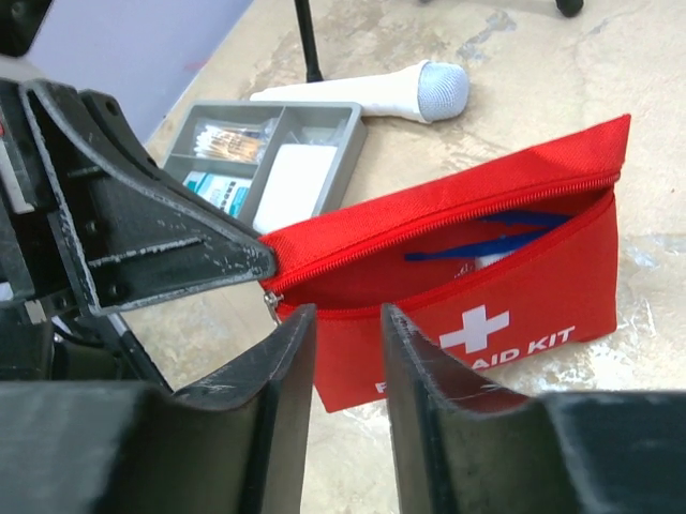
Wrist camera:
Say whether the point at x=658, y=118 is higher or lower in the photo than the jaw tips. Higher
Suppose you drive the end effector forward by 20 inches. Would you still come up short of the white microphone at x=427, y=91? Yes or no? No
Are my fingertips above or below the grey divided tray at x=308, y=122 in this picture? Below
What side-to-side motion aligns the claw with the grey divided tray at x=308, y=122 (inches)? Left 1.7 inches
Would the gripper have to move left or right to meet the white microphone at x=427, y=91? Right
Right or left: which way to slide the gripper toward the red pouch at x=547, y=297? Right
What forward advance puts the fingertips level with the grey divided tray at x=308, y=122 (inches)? 11.5 inches
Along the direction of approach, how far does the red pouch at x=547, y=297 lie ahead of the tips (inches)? 1.5 inches
